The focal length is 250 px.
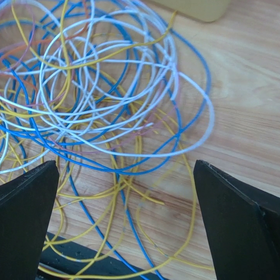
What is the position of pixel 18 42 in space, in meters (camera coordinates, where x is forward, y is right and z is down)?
(0.227, -0.114, -0.091)

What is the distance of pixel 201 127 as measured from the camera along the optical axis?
21.8cm

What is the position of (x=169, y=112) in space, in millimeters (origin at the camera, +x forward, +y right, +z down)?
(219, 25, -24)

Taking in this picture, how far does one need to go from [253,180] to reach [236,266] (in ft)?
0.441

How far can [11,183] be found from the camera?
0.337 ft

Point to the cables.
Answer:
[73, 99]

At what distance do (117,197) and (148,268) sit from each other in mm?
66

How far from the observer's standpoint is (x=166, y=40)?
0.727 feet

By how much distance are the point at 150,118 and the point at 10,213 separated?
0.150 metres

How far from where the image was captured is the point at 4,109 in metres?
0.222

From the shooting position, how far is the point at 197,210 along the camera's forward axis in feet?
0.706

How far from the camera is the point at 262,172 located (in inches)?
8.44

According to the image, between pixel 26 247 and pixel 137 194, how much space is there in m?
0.126

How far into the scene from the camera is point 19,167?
21.8cm

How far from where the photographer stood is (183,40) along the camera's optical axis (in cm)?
22.1
